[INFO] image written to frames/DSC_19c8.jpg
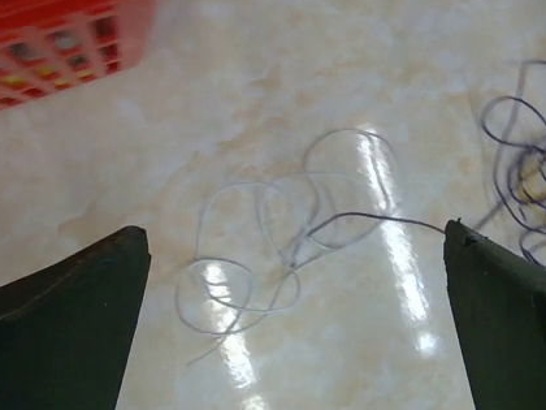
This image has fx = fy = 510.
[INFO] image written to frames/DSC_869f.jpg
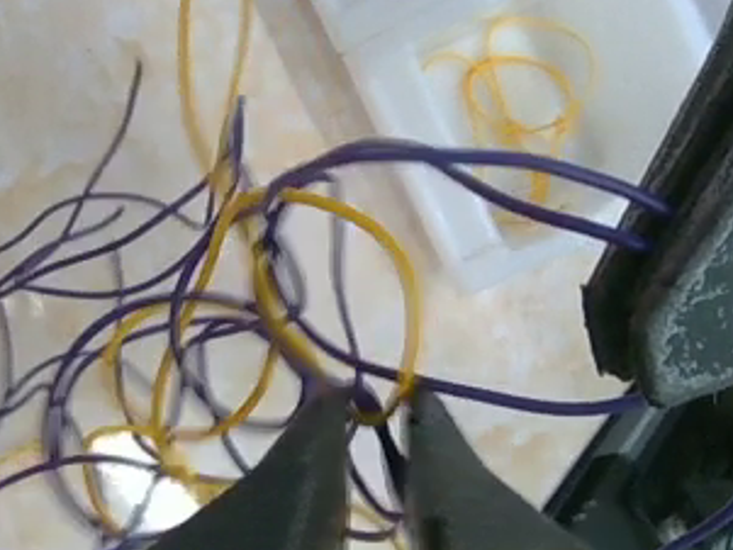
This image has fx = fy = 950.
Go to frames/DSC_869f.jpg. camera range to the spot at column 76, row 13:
37.3 centimeters
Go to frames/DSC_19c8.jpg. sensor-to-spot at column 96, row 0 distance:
10.7 centimeters
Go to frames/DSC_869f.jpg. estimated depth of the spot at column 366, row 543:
40.1 centimeters
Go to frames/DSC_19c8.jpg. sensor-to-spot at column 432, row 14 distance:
35.6 centimeters
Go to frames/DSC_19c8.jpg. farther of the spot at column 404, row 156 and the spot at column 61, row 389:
the spot at column 404, row 156
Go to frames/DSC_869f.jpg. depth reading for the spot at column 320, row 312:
41.2 centimeters
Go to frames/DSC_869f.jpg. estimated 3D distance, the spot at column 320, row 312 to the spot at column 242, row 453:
7.1 centimeters
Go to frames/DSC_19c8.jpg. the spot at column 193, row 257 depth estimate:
33.9 centimeters
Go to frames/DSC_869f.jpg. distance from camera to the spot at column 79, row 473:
33.6 centimeters
